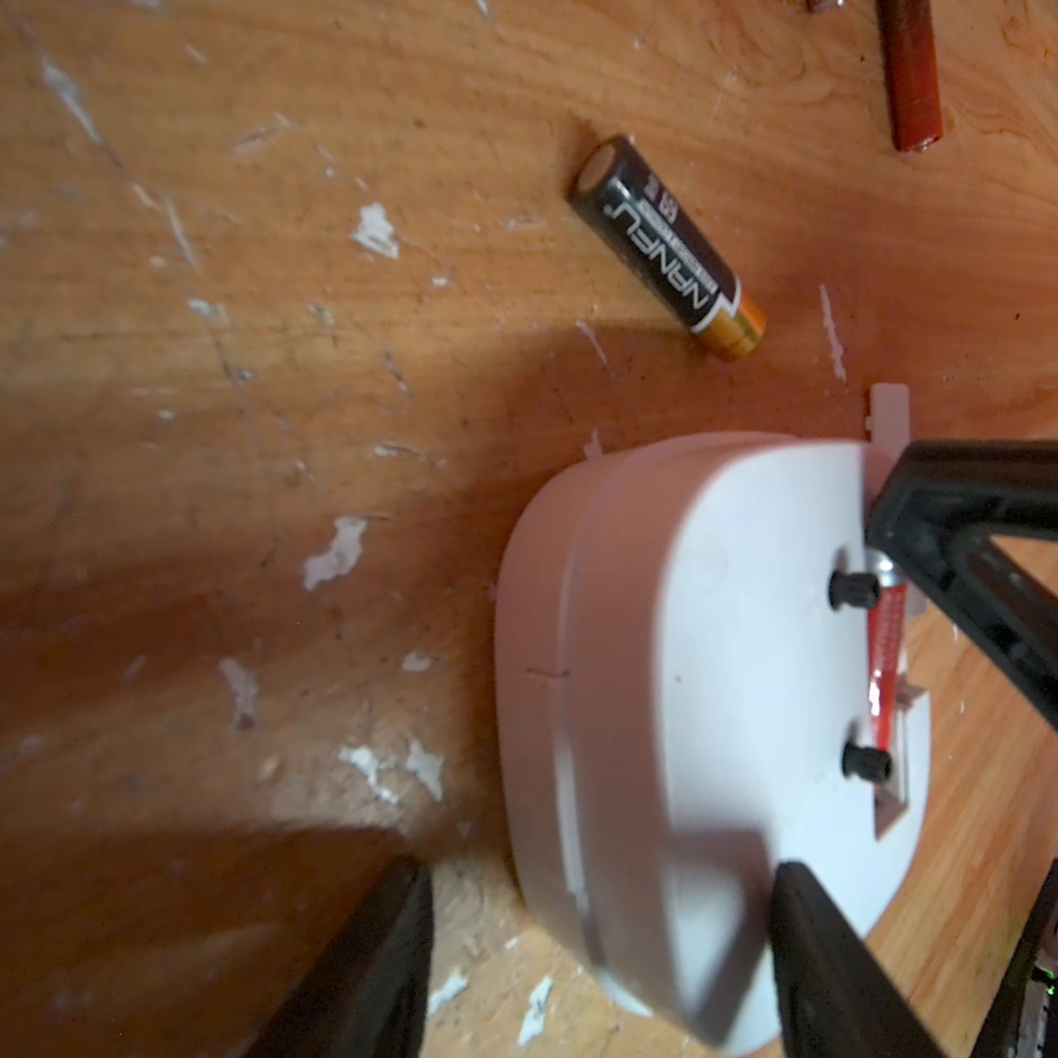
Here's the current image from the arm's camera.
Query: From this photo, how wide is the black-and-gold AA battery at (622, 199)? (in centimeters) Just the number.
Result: 1.3
